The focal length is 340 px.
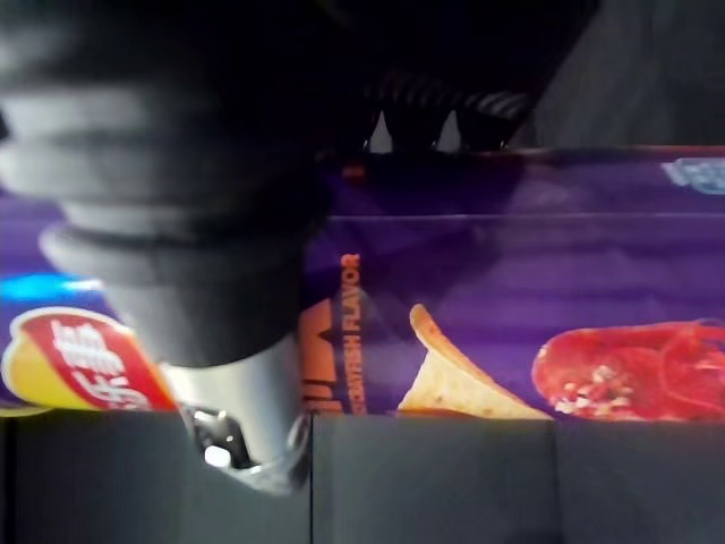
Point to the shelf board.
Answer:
(452,475)

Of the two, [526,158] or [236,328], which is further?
[526,158]

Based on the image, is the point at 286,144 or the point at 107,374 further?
the point at 107,374

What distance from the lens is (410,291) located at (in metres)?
0.072

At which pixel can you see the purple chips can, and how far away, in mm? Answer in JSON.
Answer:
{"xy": [510, 295], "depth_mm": 71}

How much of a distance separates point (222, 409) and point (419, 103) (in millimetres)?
76

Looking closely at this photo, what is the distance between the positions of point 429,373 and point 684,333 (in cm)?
5.2

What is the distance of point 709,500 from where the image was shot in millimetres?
237

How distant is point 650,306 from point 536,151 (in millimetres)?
43

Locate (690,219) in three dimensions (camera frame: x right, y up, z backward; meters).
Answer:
(0.068, 0.013, -0.068)

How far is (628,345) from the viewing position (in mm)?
70

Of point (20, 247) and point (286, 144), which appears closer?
point (286, 144)

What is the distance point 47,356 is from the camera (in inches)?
3.18

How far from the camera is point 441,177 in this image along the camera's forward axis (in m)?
0.078

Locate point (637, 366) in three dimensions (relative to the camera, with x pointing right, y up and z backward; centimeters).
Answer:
(5.9, -1.7, -7.1)

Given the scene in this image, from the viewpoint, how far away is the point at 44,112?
0.042 m

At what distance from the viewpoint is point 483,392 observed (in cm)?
7.7

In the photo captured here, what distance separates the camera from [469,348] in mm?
73

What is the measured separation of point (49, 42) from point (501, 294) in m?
0.078
